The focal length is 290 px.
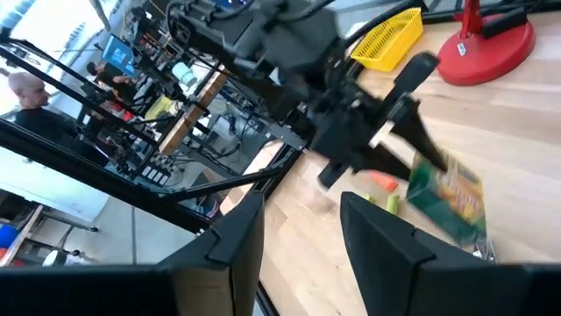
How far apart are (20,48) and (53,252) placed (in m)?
3.554

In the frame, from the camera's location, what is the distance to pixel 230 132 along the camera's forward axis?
2836mm

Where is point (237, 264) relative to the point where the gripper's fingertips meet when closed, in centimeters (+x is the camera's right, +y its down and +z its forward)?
(-2.0, 0.6, -4.6)

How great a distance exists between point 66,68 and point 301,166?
100.70 inches

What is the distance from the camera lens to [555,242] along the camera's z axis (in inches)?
12.77

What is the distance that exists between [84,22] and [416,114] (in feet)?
19.513

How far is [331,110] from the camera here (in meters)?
0.281

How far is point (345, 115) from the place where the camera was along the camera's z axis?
0.912 feet

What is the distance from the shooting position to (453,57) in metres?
0.535

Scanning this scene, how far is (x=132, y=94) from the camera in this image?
333.1 cm

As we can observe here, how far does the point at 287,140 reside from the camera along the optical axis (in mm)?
781

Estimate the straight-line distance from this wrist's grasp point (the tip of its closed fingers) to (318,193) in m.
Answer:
0.535

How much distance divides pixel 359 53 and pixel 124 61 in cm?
303.8

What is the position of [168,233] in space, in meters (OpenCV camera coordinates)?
(-1.207, 0.853, 3.110)

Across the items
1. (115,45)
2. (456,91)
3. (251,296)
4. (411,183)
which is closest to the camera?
(251,296)

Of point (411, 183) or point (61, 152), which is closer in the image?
point (411, 183)

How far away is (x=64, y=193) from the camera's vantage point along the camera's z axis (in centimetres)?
502.3

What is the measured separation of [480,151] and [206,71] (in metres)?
1.822

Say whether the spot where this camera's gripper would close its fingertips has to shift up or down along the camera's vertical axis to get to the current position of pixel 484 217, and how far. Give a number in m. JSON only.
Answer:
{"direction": "down", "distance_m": 0.042}

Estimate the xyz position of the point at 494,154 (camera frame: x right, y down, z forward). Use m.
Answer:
(0.320, -0.001, 0.418)

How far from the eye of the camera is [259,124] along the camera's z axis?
7.955ft

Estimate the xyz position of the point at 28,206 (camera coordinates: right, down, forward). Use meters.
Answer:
(-4.264, 0.865, 4.807)

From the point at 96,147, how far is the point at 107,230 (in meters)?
3.683

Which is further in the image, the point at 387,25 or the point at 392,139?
the point at 387,25

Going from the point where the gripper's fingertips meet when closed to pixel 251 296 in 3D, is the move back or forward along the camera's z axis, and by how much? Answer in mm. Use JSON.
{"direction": "back", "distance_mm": 27}

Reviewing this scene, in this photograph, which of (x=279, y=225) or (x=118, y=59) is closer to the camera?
(x=279, y=225)

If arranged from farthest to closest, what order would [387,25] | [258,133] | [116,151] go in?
[258,133]
[116,151]
[387,25]
